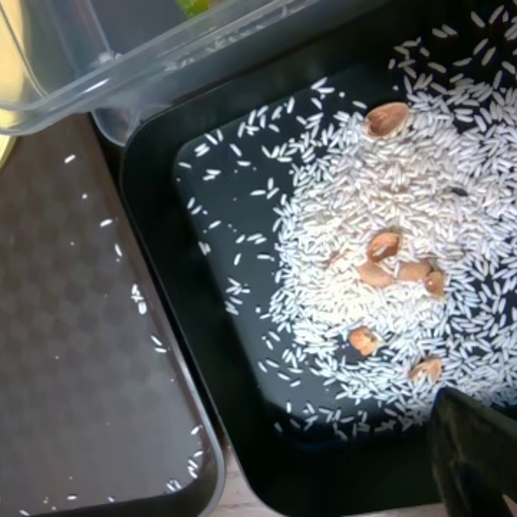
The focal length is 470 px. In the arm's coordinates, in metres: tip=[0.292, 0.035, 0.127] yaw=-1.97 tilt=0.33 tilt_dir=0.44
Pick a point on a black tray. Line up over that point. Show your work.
Black tray: at (316, 476)
Where the gripper would land: (265, 273)
Error right in the picture ~ 0.030 m
Error up in the picture ~ -0.096 m
Picture right, in the arm's axes = (cos(yaw), sin(yaw)) = (cos(-1.97), sin(-1.97)) = (-0.389, -0.921)
Picture up, in the arm's axes = (-sin(yaw), cos(yaw)) = (0.921, -0.389)
Move = error right * picture right + error up * picture up = 0.030 * (-0.389, -0.921) + (-0.096) * (0.921, -0.389) = (-0.100, 0.010) m
Goal = tip + move = (0.292, 0.035) + (-0.100, 0.010) = (0.192, 0.045) m
Distance to move = sqrt((-0.100)**2 + 0.010**2) = 0.100 m
Lined up to begin with (within 0.02 m)? 0.100 >= 0.02, so no
